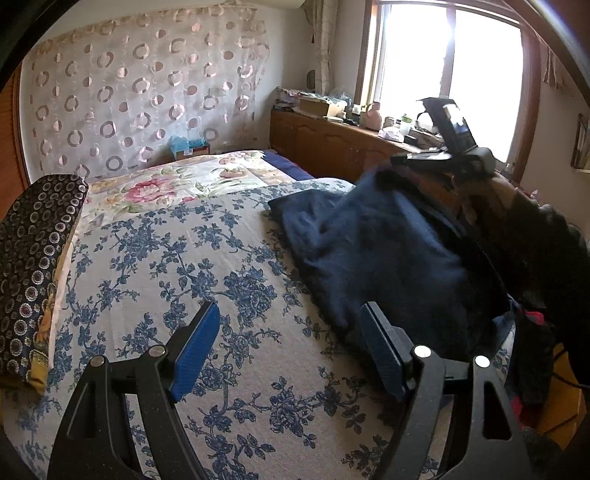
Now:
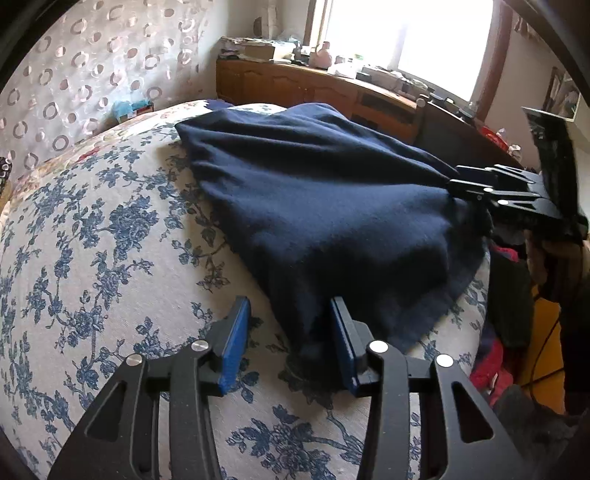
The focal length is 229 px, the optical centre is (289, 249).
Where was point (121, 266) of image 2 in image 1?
[249, 332]
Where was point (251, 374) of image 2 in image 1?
[360, 415]
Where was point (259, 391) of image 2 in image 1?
[365, 426]
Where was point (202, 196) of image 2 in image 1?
[312, 278]
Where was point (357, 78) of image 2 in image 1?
[404, 141]
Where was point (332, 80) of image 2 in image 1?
[382, 144]
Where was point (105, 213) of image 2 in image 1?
[217, 276]
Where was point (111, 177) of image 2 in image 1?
[212, 238]
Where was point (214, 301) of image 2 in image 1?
[334, 366]
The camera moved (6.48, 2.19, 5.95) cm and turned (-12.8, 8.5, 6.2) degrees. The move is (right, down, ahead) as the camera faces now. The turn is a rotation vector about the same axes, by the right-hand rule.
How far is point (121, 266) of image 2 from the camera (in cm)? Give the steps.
In image 1: (249, 332)
Lens distortion: too large to triangulate
Depth by eye ≈ 13.4 cm
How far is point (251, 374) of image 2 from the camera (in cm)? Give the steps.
In image 1: (360, 415)
Lens distortion: too large to triangulate
Depth by eye ≈ 10.9 cm
